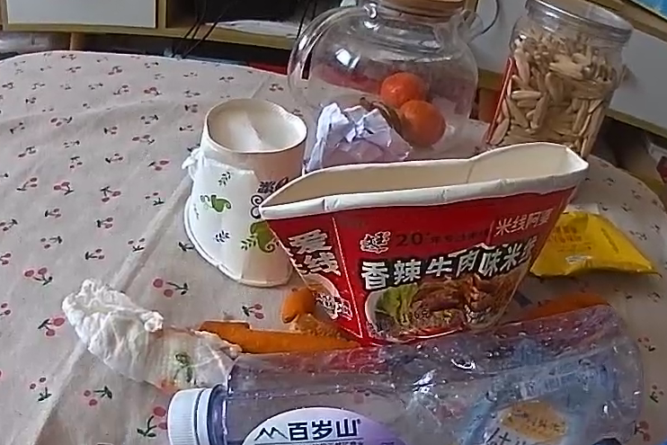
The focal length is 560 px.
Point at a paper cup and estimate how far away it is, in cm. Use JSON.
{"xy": [250, 154], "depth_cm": 25.0}
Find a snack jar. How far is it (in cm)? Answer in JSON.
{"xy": [564, 56], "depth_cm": 35.4}
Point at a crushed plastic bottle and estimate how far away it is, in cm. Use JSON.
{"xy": [404, 409], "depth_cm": 18.0}
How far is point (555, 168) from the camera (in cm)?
22.8
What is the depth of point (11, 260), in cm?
27.7
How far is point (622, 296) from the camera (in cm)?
34.6
